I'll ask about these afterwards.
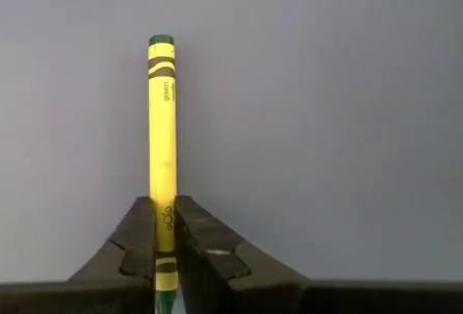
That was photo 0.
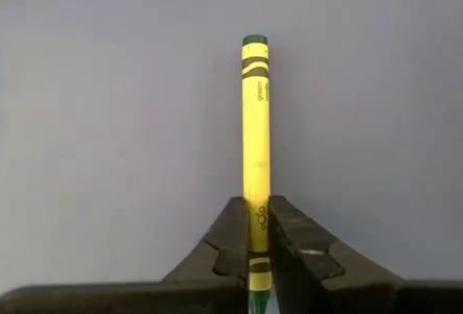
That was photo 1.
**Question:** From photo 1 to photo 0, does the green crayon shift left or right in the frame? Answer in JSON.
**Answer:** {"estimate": "left"}

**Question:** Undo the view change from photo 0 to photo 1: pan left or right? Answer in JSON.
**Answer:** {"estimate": "right"}

